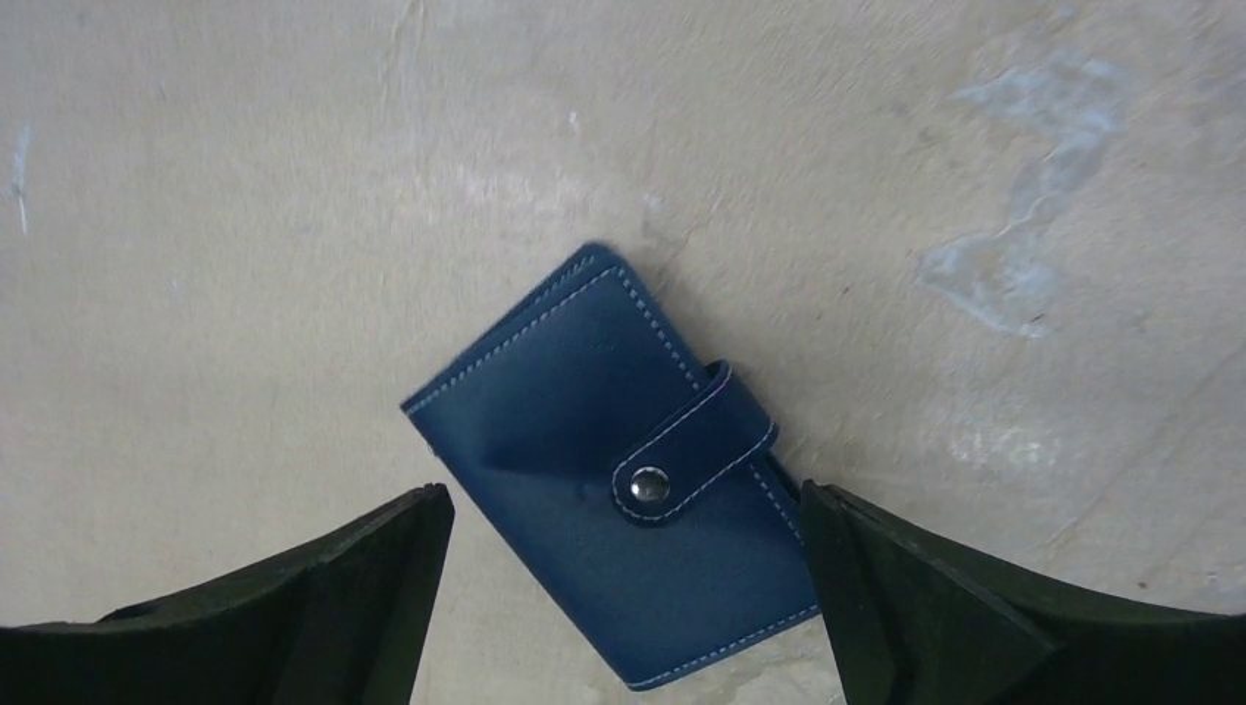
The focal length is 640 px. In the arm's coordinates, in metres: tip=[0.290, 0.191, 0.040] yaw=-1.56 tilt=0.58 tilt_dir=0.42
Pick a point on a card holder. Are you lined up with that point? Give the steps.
Card holder: at (598, 436)
Where the gripper would land: (637, 456)
Error right in the picture: about -0.011 m
Error up in the picture: about 0.003 m
Picture right, in the arm's axes = (cos(yaw), sin(yaw)) = (cos(-1.56), sin(-1.56)) = (0.011, -1.000)
Picture up, in the arm's axes = (-sin(yaw), cos(yaw)) = (1.000, 0.011)
Move = error right * picture right + error up * picture up = -0.011 * (0.011, -1.000) + 0.003 * (1.000, 0.011) = (0.003, 0.011) m
New position = tip + move = (0.290, 0.191) + (0.003, 0.011) = (0.293, 0.202) m
Distance to move = sqrt(0.003^2 + 0.011^2) = 0.011 m
Lined up (within 0.02 m)? 0.011 < 0.02, so yes
